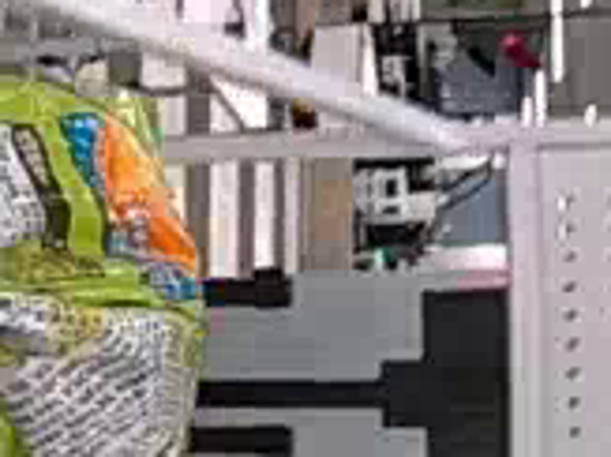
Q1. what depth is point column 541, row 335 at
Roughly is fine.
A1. Approx. 466 millimeters.

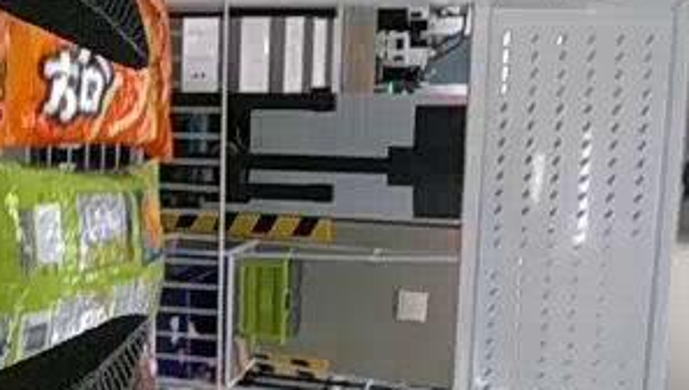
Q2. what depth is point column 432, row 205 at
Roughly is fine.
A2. Approx. 1497 millimeters.

